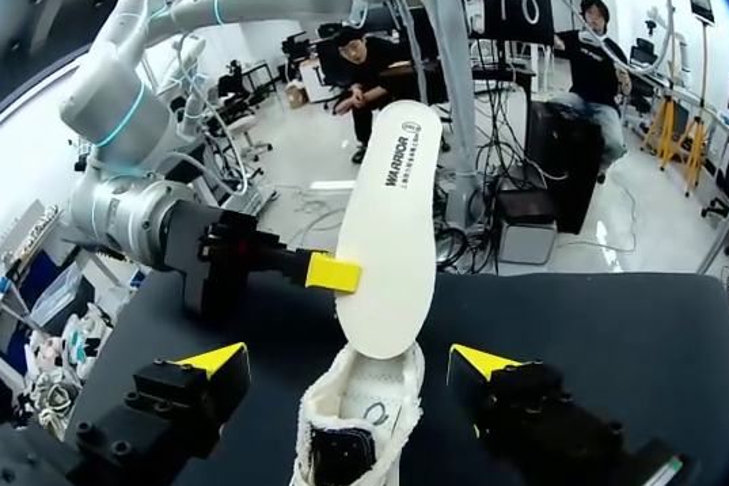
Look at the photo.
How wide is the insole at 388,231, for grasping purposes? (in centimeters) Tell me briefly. The physical width of the insole at 388,231 comes out to 7.3 cm.
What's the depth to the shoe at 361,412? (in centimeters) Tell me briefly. From the lens, the shoe at 361,412 is about 25.5 cm away.
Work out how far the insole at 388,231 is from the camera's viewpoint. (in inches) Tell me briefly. The camera is separated from the insole at 388,231 by 8.8 in.
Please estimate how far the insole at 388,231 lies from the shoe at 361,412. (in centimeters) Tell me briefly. Between the insole at 388,231 and the shoe at 361,412, the distance is 18.1 cm.
